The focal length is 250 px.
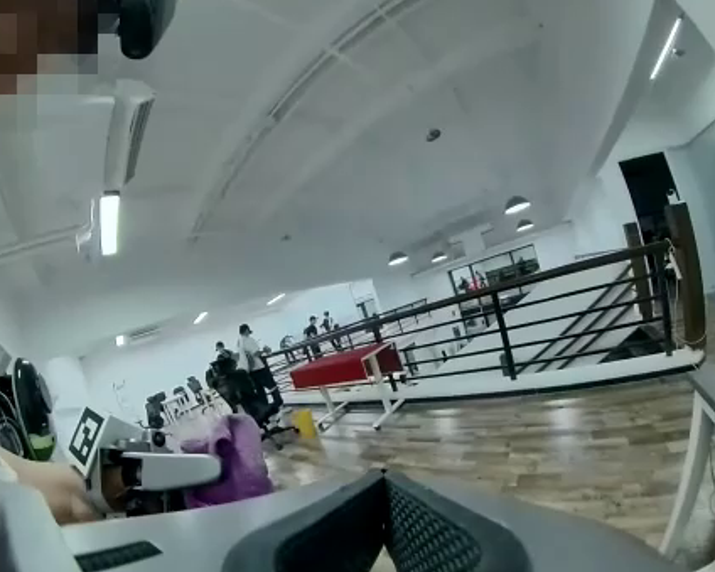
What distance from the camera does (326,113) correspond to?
2936mm

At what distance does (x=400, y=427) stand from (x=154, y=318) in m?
4.725

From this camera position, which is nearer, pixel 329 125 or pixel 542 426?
pixel 542 426

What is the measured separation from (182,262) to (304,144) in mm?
2798

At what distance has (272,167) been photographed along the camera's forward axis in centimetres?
348.0

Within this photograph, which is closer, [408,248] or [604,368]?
[604,368]

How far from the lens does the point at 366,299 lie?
559.1 centimetres

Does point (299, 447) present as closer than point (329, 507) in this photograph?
No

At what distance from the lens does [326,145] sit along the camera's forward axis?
3.409 m

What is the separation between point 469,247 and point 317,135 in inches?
146.59

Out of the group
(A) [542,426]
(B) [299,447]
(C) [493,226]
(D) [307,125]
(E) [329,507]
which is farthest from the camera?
(C) [493,226]

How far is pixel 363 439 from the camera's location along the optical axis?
209.8 centimetres

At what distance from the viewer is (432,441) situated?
1669 mm

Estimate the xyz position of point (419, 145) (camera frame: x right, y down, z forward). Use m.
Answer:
(0.858, -2.110, 3.652)

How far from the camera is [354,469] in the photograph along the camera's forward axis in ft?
5.358

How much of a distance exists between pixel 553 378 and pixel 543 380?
0.302 feet

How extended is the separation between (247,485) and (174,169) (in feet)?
11.969

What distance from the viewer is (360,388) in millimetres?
3332

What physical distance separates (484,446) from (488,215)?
5.019 meters

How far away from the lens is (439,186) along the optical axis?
455.1 cm

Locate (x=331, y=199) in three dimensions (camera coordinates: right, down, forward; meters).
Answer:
(-0.458, -1.496, 4.492)

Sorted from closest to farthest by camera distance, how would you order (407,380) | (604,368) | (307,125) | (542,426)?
1. (542,426)
2. (604,368)
3. (407,380)
4. (307,125)

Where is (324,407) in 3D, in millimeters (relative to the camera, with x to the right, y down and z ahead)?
(-503, 1713, 3360)
